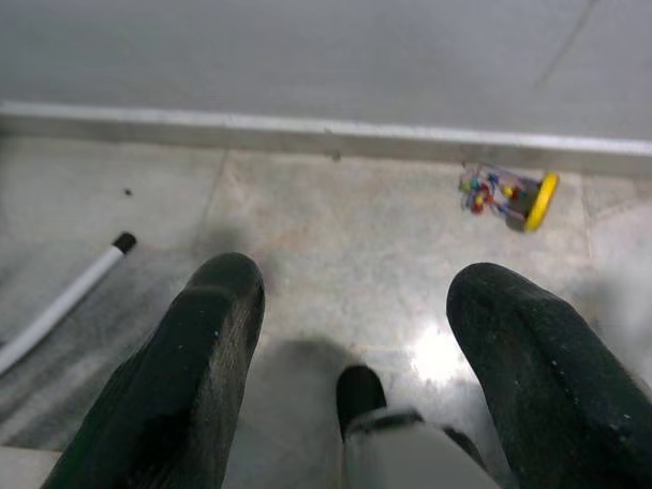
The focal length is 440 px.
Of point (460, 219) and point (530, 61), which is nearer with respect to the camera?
point (530, 61)

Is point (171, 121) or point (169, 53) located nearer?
point (169, 53)

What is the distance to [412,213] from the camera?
2.213 feet

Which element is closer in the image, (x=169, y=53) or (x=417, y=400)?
(x=169, y=53)

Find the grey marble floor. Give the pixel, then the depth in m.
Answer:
(301, 273), 0.669 m

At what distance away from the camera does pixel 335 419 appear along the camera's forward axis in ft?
2.066

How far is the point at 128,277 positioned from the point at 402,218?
1.426 ft

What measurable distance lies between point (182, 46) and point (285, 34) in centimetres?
12.1

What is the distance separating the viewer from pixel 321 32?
427mm

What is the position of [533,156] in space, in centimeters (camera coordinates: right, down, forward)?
(29.7, -12.7, 62.5)

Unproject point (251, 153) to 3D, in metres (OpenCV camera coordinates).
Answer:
(-0.120, -0.146, 0.706)

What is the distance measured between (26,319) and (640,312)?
925mm

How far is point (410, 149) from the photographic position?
0.646 meters

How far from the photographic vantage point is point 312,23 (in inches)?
16.34

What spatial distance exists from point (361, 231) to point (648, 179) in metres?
0.447

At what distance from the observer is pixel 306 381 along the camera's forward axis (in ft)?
2.102

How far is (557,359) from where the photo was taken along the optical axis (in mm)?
64

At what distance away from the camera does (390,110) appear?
0.563 m
